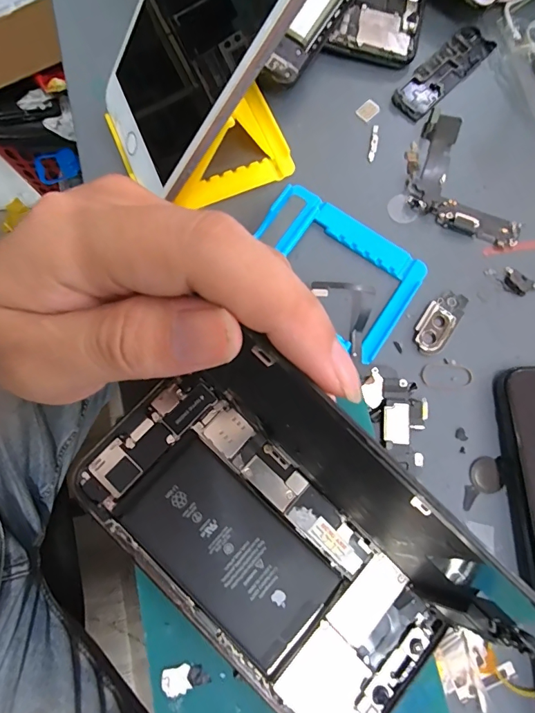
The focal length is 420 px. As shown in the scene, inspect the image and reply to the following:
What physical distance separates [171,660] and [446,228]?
0.232 m

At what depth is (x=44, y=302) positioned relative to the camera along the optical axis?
119 mm

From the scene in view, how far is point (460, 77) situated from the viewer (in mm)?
238

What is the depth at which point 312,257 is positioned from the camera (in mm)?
213

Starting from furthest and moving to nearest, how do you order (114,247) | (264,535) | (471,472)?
1. (471,472)
2. (264,535)
3. (114,247)

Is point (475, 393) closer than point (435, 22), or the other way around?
point (475, 393)

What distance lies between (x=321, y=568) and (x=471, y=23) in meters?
0.309

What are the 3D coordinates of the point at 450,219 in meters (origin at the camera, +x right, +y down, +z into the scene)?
(0.096, -0.072, 0.218)

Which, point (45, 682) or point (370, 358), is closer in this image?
point (370, 358)

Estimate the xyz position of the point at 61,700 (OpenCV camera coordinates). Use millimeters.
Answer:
(-190, 318, 383)

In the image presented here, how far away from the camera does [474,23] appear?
0.807ft

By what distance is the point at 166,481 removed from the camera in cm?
16.5

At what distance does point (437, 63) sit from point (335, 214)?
0.115 m

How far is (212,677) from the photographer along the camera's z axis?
15.6 centimetres

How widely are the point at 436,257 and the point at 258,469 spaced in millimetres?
141

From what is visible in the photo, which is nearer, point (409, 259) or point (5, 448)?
point (409, 259)

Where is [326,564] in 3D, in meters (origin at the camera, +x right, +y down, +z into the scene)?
(0.023, 0.081, 0.160)

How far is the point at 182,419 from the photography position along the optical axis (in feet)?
0.565

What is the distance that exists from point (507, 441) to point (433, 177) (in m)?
0.141

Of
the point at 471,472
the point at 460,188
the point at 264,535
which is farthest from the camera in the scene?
the point at 460,188

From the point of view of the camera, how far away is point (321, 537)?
16.2 centimetres

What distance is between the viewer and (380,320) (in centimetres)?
20.4

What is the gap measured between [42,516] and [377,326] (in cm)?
43.9
